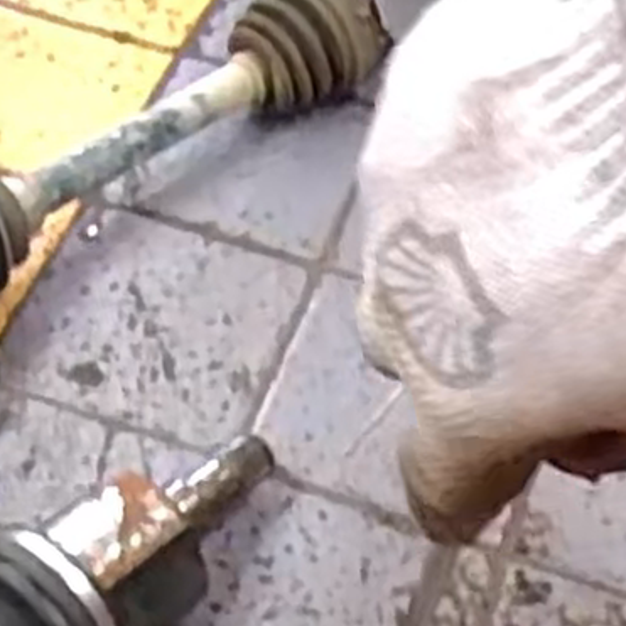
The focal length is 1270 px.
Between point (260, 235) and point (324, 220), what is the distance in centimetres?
4.2

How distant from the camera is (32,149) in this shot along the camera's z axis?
0.836 m

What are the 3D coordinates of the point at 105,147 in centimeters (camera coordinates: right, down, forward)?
(-12.4, -9.8, 75.7)

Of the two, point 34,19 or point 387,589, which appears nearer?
point 387,589

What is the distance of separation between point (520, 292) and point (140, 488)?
1.268 feet

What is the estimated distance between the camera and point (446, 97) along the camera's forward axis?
24.2cm

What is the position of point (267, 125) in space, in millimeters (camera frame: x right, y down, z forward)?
(-31, -122, 847)

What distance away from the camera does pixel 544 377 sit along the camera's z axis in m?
0.230

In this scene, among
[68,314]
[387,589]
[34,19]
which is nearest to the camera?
[387,589]

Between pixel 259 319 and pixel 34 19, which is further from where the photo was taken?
pixel 34 19

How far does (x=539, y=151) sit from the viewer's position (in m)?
0.227

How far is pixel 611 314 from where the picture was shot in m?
0.222

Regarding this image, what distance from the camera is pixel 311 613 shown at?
63.0 cm

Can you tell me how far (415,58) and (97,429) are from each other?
0.471m

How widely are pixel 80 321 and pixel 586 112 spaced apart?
21.69 inches

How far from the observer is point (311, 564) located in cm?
64.6

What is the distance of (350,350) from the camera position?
2.431 ft

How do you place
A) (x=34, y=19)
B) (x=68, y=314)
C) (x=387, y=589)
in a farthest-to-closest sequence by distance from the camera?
1. (x=34, y=19)
2. (x=68, y=314)
3. (x=387, y=589)

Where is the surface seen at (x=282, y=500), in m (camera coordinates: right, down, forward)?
(-0.016, 0.100, 0.669)

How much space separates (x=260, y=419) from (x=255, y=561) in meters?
0.091

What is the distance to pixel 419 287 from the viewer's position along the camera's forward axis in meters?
0.242

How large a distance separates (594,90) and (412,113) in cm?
4.0
